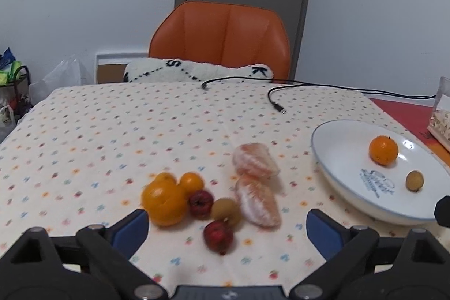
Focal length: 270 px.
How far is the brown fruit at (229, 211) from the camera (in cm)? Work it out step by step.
True size ≈ 2.8 cm
Edges: (213, 204), (242, 218)
Apparent size = sqrt((242 - 213)^2 + (218 - 204)^2) = 32 px
Distance = focal length * true size / apparent size = 270 * 2.8 / 32 = 23.6 cm
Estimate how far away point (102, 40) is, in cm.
148.9
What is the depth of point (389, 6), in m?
0.968
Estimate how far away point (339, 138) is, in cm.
35.4
